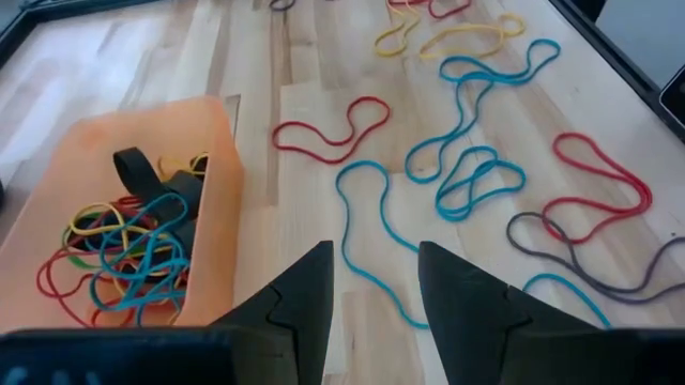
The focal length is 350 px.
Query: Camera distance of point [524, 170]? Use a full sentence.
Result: From the viewpoint of this photo, point [524, 170] is 10.6 in away.
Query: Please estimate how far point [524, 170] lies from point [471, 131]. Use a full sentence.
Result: The distance of point [524, 170] from point [471, 131] is about 2.2 in.
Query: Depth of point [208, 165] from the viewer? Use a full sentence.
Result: The depth at point [208, 165] is 8.8 in.
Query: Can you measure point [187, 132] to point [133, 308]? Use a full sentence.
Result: The vector from point [187, 132] to point [133, 308] has a length of 5.5 in.
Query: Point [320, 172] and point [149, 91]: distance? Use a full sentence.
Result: A string stretched from point [320, 172] to point [149, 91] would measure 10.0 in.
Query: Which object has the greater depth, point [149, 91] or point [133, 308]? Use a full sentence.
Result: Of point [149, 91] and point [133, 308], the more distant from the viewpoint is point [149, 91].
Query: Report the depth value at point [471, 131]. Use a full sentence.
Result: The camera is separated from point [471, 131] by 11.8 in.
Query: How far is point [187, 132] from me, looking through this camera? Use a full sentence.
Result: In camera coordinates, point [187, 132] has a depth of 11.2 in.
